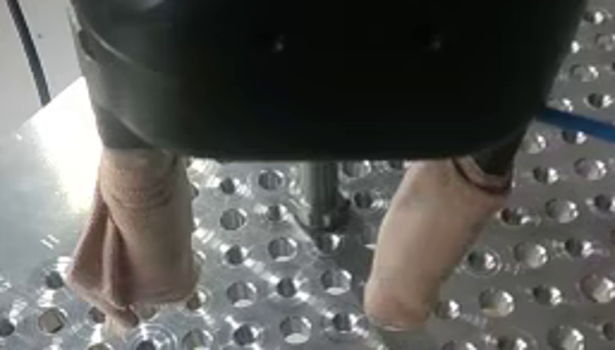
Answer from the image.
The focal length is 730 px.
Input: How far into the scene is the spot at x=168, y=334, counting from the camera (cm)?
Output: About 20.5 cm.
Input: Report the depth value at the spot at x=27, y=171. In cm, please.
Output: I'd estimate 24.7 cm.
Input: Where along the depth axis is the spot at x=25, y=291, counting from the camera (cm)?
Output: The camera is 21.6 cm from the spot at x=25, y=291.
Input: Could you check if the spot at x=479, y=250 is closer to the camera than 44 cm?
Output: Yep.
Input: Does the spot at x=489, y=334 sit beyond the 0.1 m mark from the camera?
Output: Yep.
